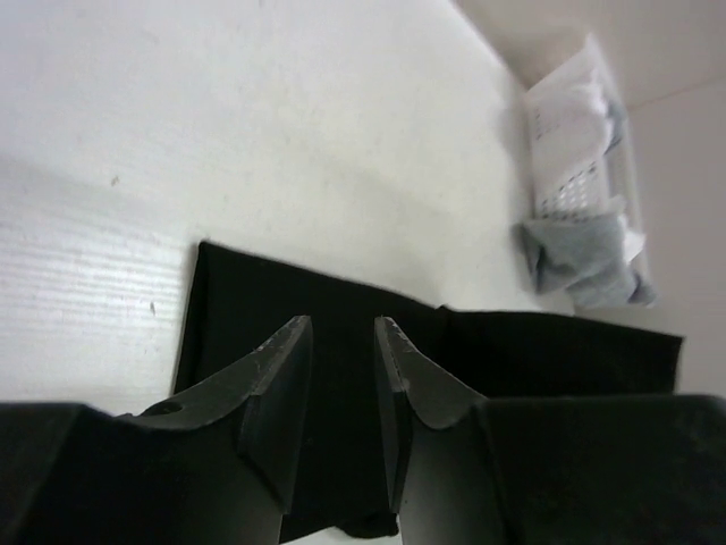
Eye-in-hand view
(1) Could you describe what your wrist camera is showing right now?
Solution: I see a pale, whitish surface with a piece of black fabric lying on it, just beyond my two dark gripper fingers. Toward the upper right there is a white basket with holes in it, holding light-coloured cloth, and a grey cloth is at its near end.
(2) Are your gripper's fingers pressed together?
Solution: No, there's a gap between them.
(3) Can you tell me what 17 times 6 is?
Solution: 17 times 6 is 102.
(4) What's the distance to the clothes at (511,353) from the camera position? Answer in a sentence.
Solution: I'd say 13.0 inches.
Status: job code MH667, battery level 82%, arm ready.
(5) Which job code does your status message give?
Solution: The job code is MH667.
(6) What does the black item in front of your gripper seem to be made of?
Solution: Fabric or cloth
